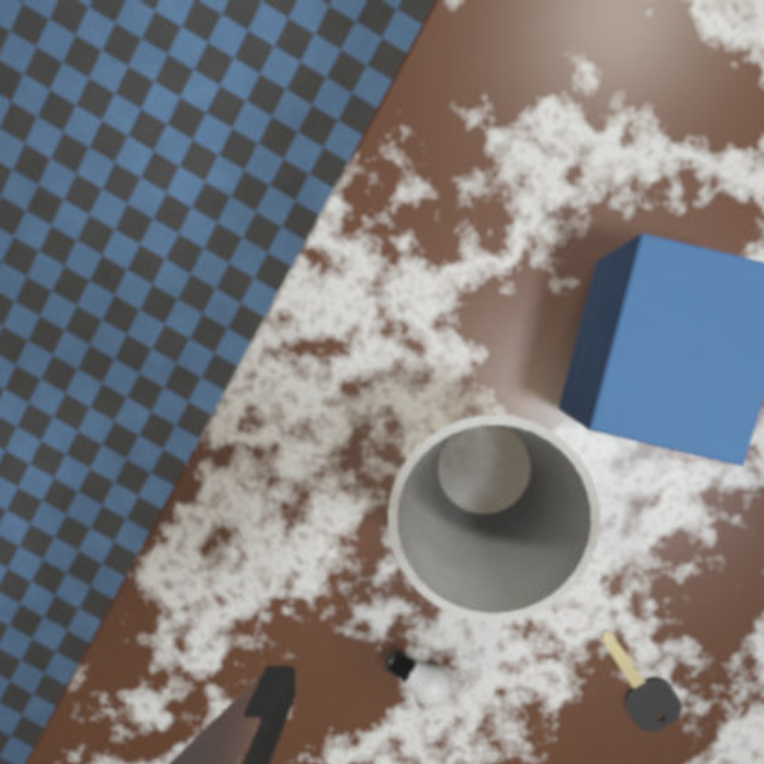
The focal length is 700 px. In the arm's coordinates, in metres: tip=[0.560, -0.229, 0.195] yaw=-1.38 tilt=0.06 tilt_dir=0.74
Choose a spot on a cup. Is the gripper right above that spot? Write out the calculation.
Cup: at (495, 518)
Where the gripper would land: (493, 493)
Error right in the picture ≈ 0.001 m
Error up in the picture ≈ -0.010 m
Picture right, in the arm's axes = (cos(yaw), sin(yaw)) = (cos(-1.38), sin(-1.38)) = (0.190, -0.982)
Picture up, in the arm's axes = (-sin(yaw), cos(yaw)) = (0.982, 0.190)
Move = error right × picture right + error up × picture up = 0.001 × (0.190, -0.982) + (-0.010) × (0.982, 0.190) = (-0.010, -0.003) m
New position = tip + move = (0.560, -0.229) + (-0.010, -0.003) = (0.550, -0.232) m
Distance to move = √((-0.010)² + (-0.003)²) = 0.010 m
Lined up (within 0.02 m)? 0.010 < 0.02, so yes
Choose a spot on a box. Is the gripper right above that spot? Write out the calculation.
Box: at (677, 347)
Where the gripper would land: (493, 493)
Error right in the picture ≈ 0.059 m
Error up in the picture ≈ 0.068 m
Picture right, in the arm's axes = (cos(yaw), sin(yaw)) = (cos(-1.38), sin(-1.38)) = (0.190, -0.982)
Picture up, in the arm's axes = (-sin(yaw), cos(yaw)) = (0.982, 0.190)
Move = error right × picture right + error up × picture up = 0.059 × (0.190, -0.982) + 0.068 × (0.982, 0.190) = (0.078, -0.045) m
New position = tip + move = (0.560, -0.229) + (0.078, -0.045) = (0.638, -0.274) m
Distance to move = √(0.078² + (-0.045)²) = 0.090 m
Lined up (within 0.02 m)? 0.090 ≥ 0.02, so no
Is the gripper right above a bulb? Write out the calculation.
Bulb: at (420, 679)
Where the gripper would land: (493, 493)
Error right in the picture ≈ -0.033 m
Error up in the picture ≈ -0.088 m
Picture right, in the arm's axes = (cos(yaw), sin(yaw)) = (cos(-1.38), sin(-1.38)) = (0.190, -0.982)
Picture up, in the arm's axes = (-sin(yaw), cos(yaw)) = (0.982, 0.190)
Move = error right × picture right + error up × picture up = -0.033 × (0.190, -0.982) + (-0.088) × (0.982, 0.190) = (-0.093, 0.016) m
New position = tip + move = (0.560, -0.229) + (-0.093, 0.016) = (0.467, -0.213) m
Distance to move = √((-0.093)² + 0.016²) = 0.094 m
Lined up (within 0.02 m)? 0.094 ≥ 0.02, so no
